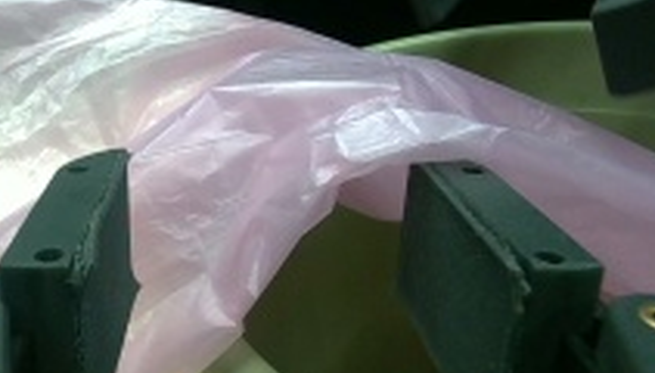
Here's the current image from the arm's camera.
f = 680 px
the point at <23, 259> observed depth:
74 mm
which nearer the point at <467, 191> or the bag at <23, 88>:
the point at <467, 191>
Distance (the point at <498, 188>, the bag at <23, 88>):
127 mm
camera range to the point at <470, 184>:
100 mm
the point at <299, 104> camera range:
146 mm
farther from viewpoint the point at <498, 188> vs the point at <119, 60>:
the point at <119, 60>
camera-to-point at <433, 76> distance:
169 mm
